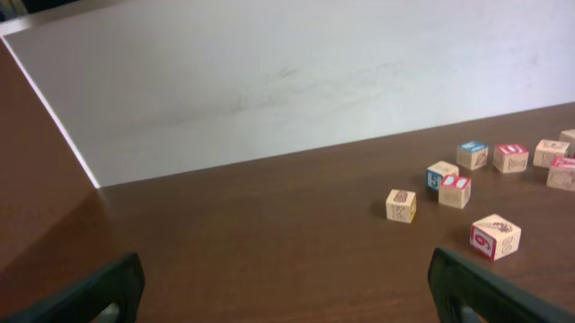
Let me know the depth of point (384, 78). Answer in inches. around 22.4 in
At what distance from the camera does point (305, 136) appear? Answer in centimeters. around 63.5 cm
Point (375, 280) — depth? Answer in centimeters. around 30.8 cm
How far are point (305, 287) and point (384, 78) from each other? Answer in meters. around 0.427 m
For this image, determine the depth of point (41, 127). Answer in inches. around 24.2 in
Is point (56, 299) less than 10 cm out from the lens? yes
